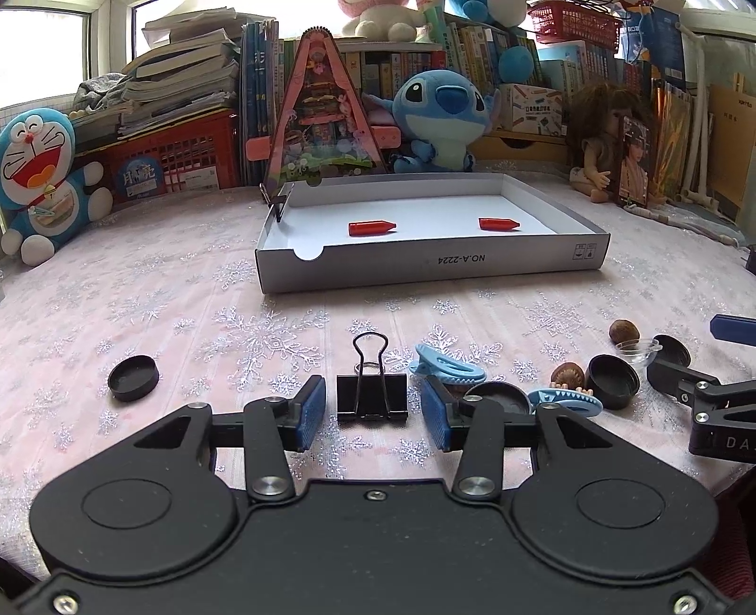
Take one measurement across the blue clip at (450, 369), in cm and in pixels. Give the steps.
True size: about 3.5 cm
Edge pixels: (418, 358), (483, 381)
Size in pixels = sqrt((483 - 418)^2 + (381 - 358)^2) = 69 px
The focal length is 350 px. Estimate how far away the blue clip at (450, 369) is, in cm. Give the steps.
Depth = focal length * true size / size in pixels = 350 * 3.5 / 69 = 17.8 cm
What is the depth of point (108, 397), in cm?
15.6
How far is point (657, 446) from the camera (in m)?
0.123
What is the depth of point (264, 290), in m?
0.247
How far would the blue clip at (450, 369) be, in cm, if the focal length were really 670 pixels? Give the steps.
Depth = focal length * true size / size in pixels = 670 * 3.5 / 69 = 34.0 cm
